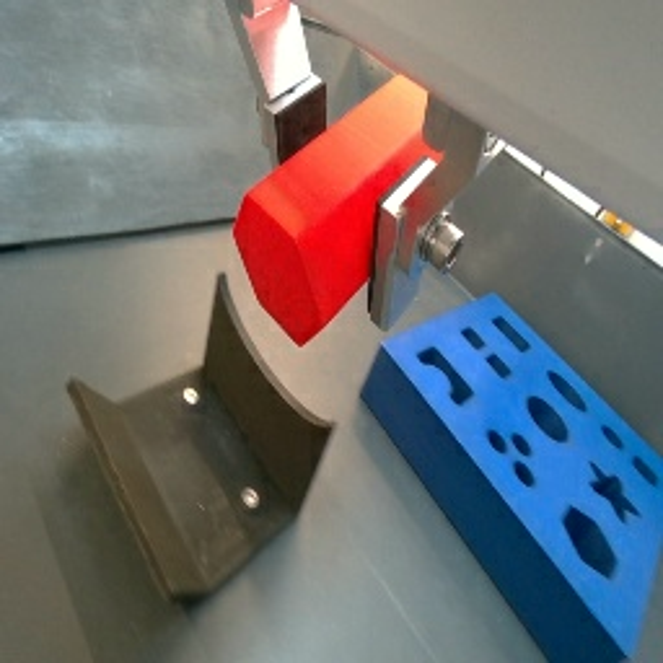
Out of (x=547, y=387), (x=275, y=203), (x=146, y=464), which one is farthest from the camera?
(x=547, y=387)

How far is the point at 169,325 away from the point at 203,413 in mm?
83

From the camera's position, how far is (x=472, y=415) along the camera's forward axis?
1.105 ft

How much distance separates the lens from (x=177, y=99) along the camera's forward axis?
1.444 ft

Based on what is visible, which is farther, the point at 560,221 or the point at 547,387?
the point at 560,221

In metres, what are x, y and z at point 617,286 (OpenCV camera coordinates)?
(0.364, -0.042, 0.496)

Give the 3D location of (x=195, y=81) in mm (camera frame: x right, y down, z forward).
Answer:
(-146, -214, 458)

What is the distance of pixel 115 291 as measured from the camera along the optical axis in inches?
13.73

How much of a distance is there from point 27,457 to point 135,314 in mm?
122

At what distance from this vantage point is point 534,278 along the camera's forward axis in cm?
54.8

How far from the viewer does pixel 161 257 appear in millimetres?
398

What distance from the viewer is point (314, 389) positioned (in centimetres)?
36.6

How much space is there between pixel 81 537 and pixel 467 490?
263mm

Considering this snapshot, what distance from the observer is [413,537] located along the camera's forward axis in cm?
30.7

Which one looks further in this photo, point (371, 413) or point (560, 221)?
point (560, 221)

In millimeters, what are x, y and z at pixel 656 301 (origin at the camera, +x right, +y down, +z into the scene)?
(394, -26, 475)

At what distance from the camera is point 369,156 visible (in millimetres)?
117

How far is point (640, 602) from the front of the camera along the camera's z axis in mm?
278

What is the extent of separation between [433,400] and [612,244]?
33.9 cm

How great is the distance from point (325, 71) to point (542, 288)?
1.295 feet

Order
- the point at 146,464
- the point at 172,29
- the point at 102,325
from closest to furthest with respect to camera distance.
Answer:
the point at 146,464 < the point at 102,325 < the point at 172,29

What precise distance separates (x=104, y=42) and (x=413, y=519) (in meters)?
0.438

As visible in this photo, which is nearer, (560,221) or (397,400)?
(397,400)
